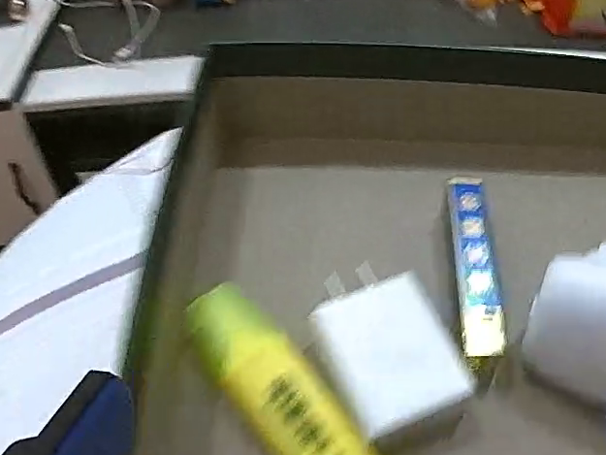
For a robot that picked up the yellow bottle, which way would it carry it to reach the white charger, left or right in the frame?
right
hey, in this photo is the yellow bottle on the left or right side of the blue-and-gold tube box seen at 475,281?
left
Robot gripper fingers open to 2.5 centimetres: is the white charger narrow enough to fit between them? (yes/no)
no
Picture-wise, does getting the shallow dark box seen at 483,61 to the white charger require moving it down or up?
down
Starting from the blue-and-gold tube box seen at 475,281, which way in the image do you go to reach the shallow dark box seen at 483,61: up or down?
up
